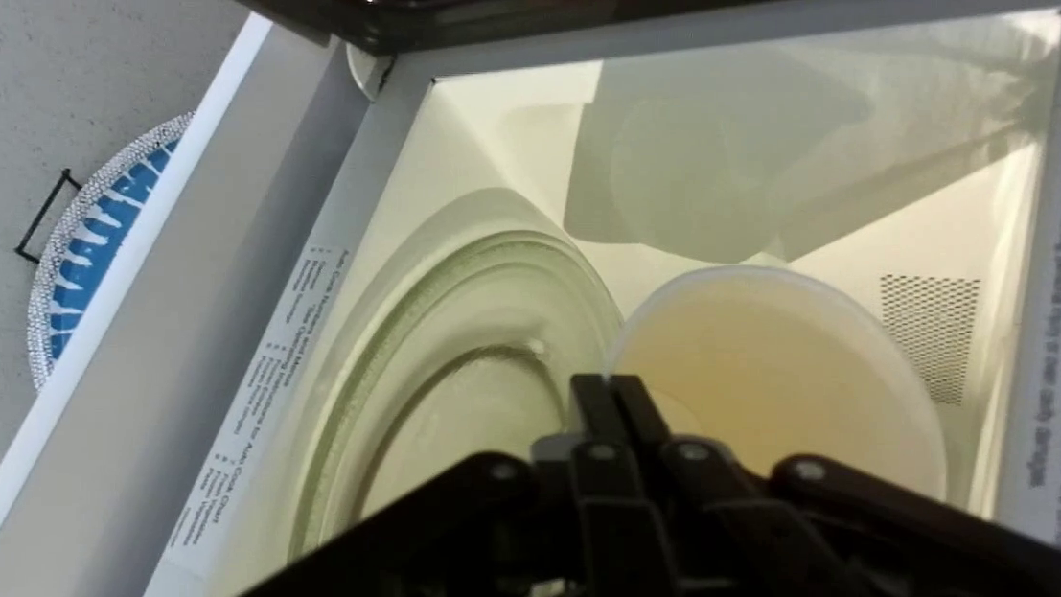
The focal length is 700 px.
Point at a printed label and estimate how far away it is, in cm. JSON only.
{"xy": [285, 346], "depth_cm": 25.3}
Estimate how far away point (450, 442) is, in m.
0.310
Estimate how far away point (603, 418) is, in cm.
14.4
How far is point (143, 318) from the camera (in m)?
0.242
